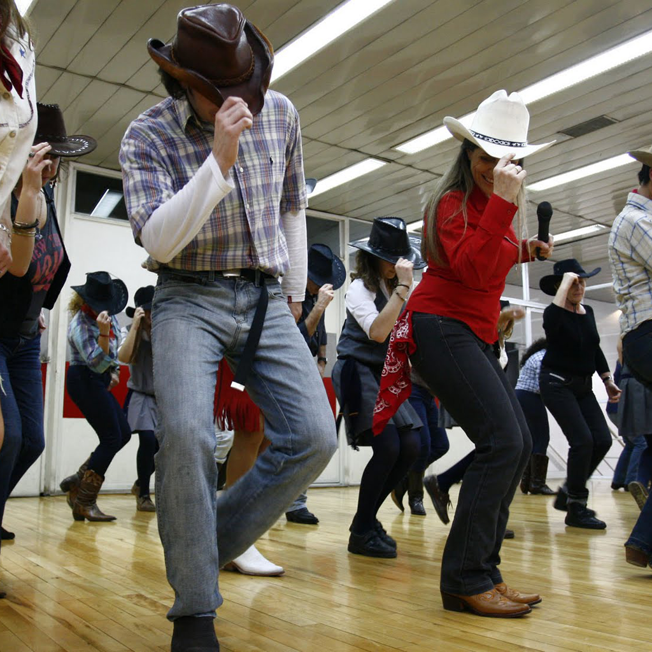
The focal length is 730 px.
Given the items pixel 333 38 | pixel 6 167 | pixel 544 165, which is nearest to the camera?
pixel 6 167

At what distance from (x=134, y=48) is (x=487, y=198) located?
4278 mm

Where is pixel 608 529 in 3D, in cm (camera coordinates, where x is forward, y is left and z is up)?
(446, -172, -124)

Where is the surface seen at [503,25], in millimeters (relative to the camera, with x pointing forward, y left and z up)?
(5441, -1320, 2232)

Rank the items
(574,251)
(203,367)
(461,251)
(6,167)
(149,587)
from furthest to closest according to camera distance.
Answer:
(574,251)
(149,587)
(461,251)
(203,367)
(6,167)

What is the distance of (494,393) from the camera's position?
221 cm

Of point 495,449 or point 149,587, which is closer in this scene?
point 495,449

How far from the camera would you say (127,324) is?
8.09 meters

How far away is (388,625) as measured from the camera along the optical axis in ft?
6.66

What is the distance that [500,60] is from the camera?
5.95m

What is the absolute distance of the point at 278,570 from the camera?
280 cm

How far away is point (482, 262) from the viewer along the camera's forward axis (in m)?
2.14

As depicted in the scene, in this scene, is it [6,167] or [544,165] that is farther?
[544,165]

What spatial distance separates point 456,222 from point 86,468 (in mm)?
3419

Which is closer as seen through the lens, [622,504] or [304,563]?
[304,563]

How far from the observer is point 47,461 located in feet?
24.3

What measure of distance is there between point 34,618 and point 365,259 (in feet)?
7.59

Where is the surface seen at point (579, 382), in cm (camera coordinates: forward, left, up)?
(456, -157, -35)

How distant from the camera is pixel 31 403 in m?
2.53

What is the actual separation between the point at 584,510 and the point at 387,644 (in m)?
3.10

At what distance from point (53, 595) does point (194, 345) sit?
1281 mm

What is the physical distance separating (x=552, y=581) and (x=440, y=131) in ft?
17.9

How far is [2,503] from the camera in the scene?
234cm
